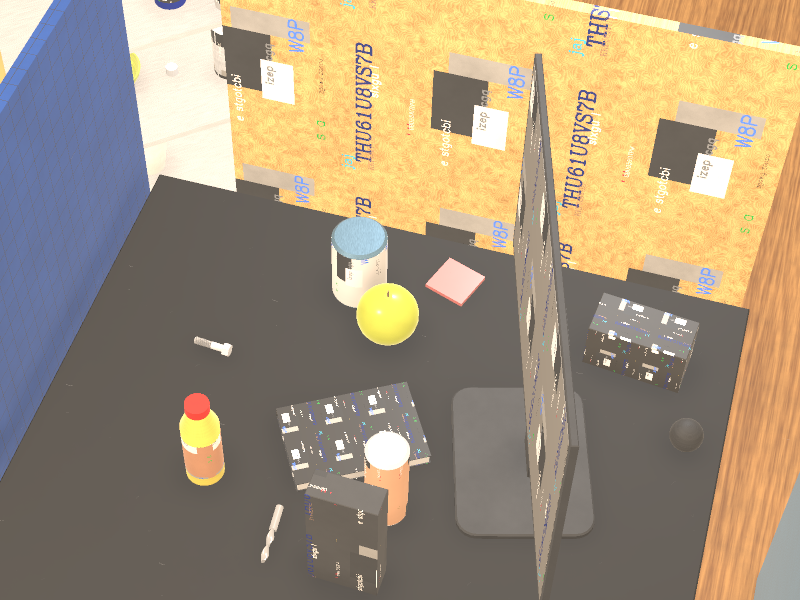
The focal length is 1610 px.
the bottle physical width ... 4 centimeters
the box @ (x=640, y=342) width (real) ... 13 centimeters
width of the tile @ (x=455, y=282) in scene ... 6 centimeters
